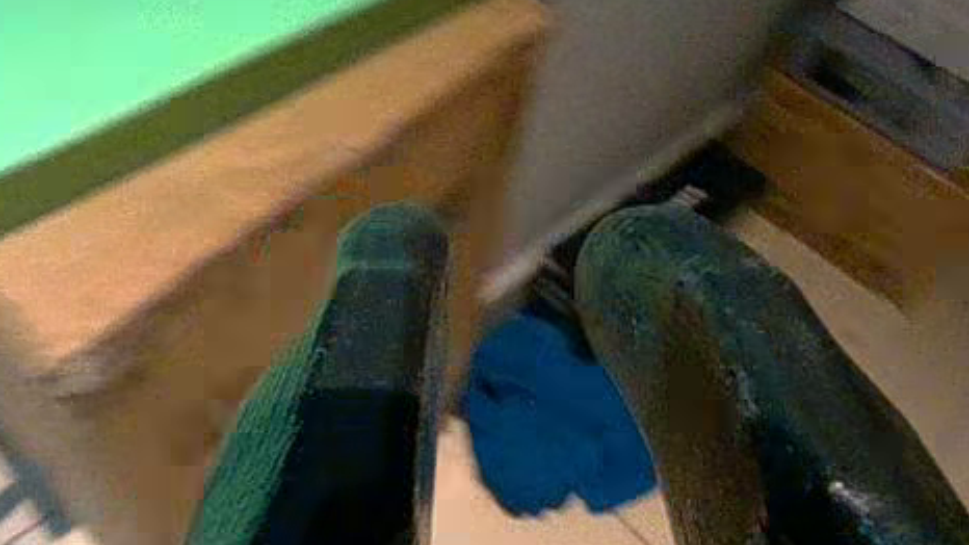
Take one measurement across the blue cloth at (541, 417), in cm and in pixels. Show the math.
Physical size ≈ 19.4 cm
Edges: (497, 328), (587, 509)
Apparent size = √((587 − 497)² + (509 − 328)²) = 202 px
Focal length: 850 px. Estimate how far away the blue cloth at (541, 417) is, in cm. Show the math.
Distance = focal length × physical size / apparent size = 850 × 19.4 / 202 = 81.6 cm
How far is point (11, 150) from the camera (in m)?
0.301
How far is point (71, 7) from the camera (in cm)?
35.4
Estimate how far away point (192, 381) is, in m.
0.364
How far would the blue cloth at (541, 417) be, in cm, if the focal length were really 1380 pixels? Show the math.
Distance = focal length × physical size / apparent size = 1380 × 19.4 / 202 = 132.5 cm
